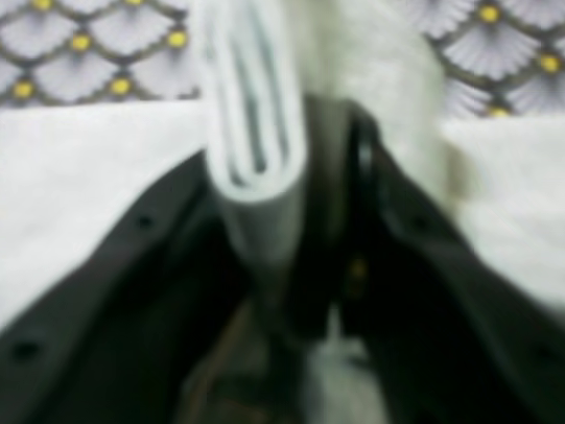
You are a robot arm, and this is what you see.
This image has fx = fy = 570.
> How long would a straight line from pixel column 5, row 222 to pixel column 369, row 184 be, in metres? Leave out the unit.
0.147
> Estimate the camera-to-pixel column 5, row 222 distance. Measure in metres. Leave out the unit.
0.193
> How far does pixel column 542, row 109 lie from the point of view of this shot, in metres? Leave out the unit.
0.170
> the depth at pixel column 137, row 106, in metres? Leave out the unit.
0.191
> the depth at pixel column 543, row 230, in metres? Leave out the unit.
0.156
